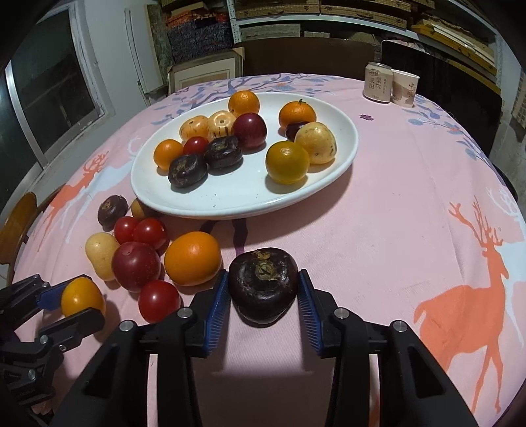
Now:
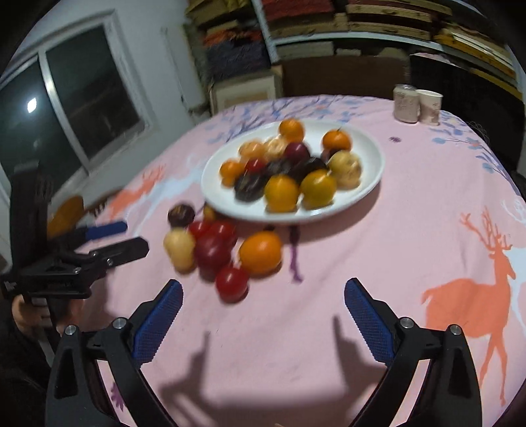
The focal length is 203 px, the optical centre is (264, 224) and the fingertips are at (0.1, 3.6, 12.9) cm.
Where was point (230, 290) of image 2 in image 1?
[156, 312]
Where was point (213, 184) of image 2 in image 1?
[146, 171]
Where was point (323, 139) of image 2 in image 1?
[281, 112]
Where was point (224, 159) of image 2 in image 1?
[162, 139]
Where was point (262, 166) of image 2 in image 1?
[204, 144]
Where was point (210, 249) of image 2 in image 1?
[131, 258]
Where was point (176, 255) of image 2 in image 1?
[97, 265]
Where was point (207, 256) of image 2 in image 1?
[127, 267]
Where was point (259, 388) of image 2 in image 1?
out of view
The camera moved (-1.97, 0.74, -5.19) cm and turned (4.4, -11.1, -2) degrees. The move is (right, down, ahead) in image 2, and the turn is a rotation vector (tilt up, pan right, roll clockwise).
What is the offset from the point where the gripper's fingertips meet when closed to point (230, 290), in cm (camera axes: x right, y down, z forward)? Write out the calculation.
Match in image 1: (156, 312)
Lens distortion: too large to triangulate
Depth by eye ≈ 16.1 cm
Right of the camera ≈ -2.8 cm
Down from the camera ≈ 5.6 cm
Offset = (right, down, depth) − fingertips = (-2.8, 5.6, 16.1) − (0.1, 3.6, 12.9) = (-2.9, 2.0, 3.2) cm
Would closing now pinch that exact spot? no
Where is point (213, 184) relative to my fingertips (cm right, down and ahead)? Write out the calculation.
Match in image 1: (146, 171)
Lens distortion: too large to triangulate
Depth by eye ≈ 27.9 cm
Right of the camera ≈ -7.2 cm
Down from the camera ≈ -5.6 cm
Offset = (right, down, depth) − fingertips = (-7.2, -5.6, 27.9) − (0.1, 3.6, 12.9) = (-7.3, -9.2, 15.0) cm
Would closing now pinch that exact spot? no
